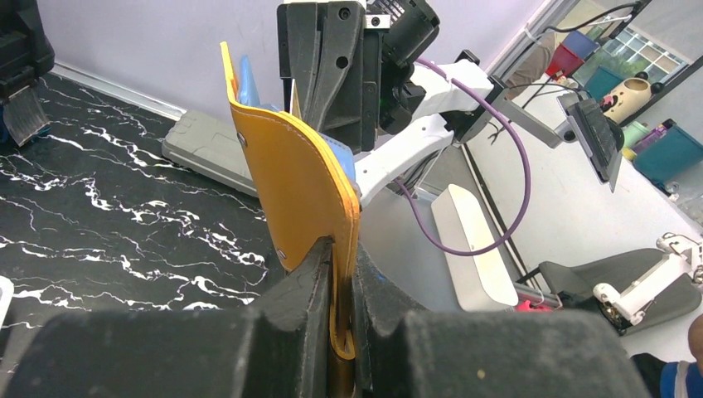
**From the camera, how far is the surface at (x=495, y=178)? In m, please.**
Looks like 3.066 m.

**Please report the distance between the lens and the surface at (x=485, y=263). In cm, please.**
Around 77.6 cm.

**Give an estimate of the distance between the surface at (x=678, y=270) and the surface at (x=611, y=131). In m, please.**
Approximately 0.420 m.

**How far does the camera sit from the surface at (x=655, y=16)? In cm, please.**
The camera is 243.9 cm from the surface at (x=655, y=16).

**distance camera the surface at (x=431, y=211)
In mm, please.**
Roughly 960 mm.

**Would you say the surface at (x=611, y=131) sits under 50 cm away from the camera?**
No.

